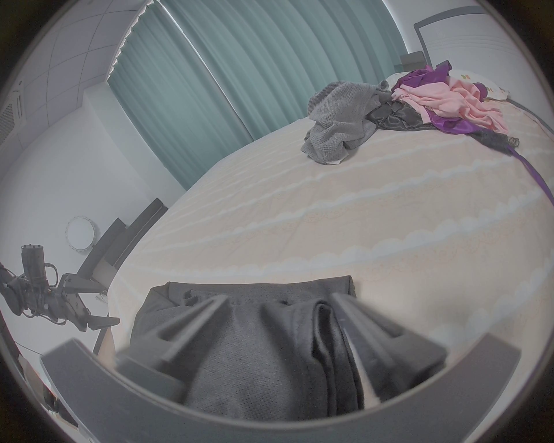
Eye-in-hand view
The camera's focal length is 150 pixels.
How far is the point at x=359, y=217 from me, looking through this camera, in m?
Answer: Around 0.140 meters
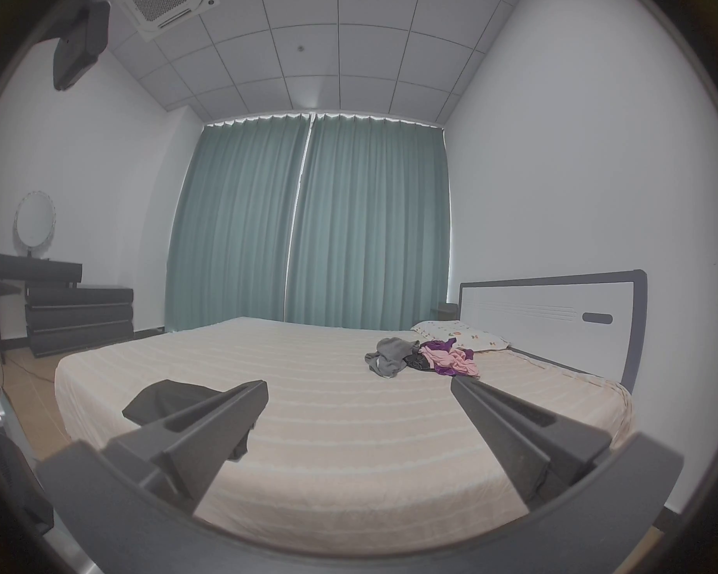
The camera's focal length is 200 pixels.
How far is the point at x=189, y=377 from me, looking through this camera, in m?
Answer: Around 0.482 meters
